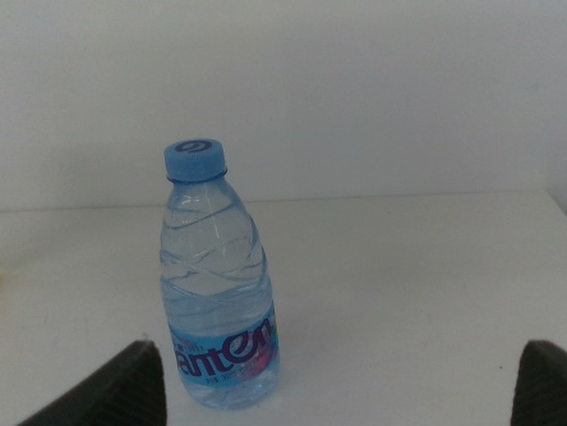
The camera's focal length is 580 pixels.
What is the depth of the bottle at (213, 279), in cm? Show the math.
True size ≈ 16.6 cm
Opposite edges: (189, 141), (237, 407)
Size in pixels = √((237 - 189)² + (407 - 141)²) = 270 px
Distance = focal length · true size / size in pixels = 580 · 16.6 / 270 = 35.7 cm
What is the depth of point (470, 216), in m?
0.60
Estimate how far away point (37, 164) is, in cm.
65.3
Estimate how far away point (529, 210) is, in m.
0.60
